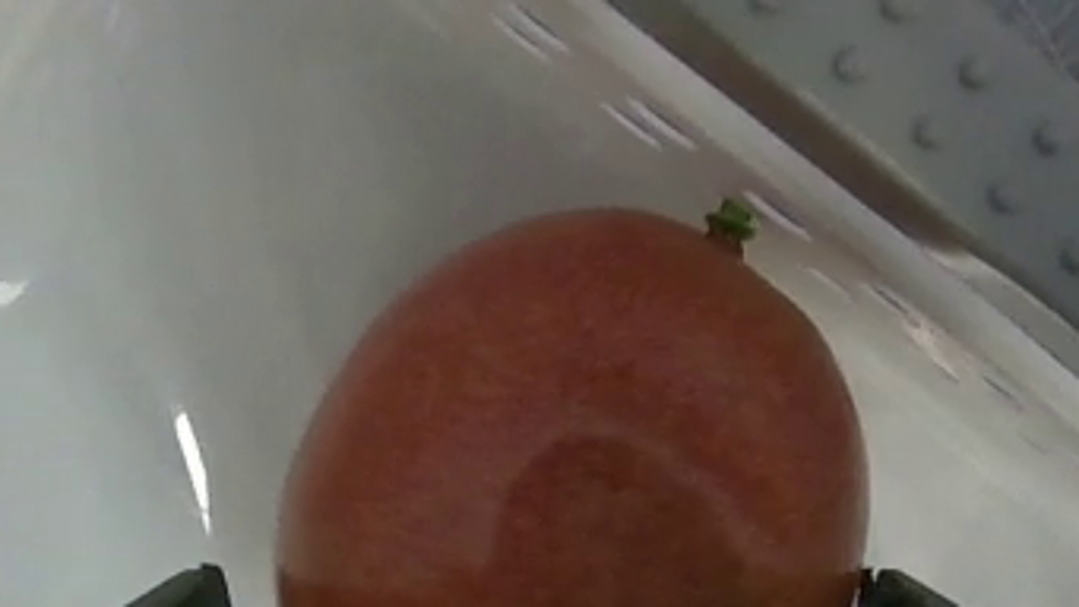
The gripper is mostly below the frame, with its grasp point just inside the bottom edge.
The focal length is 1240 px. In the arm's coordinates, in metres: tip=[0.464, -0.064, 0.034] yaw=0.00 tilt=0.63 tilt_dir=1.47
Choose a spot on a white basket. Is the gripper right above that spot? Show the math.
White basket: pixel (197, 30)
Going straight down, the gripper lands at: (538, 586)
Gap right in the image ~ -0.038 m
Gap up in the image ~ 0.065 m
Image right, in the arm's axes = (cos(yaw), sin(yaw)) = (cos(0.00), sin(0.00)) = (1.000, 0.000)
Image up, in the arm's axes = (-sin(yaw), cos(yaw)) = (0.000, 1.000)
Move = gap right * image right + gap up * image up = -0.038 * (1.000, 0.000) + 0.065 * (0.000, 1.000) = (-0.038, 0.065) m
Goal = tip + move = (0.464, -0.064) + (-0.038, 0.065) = (0.426, 0.001) m
Length of the move = sqrt((-0.038)**2 + 0.065**2) = 0.075 m
Lined up (within 0.02 m)? 0.075 >= 0.02, so no
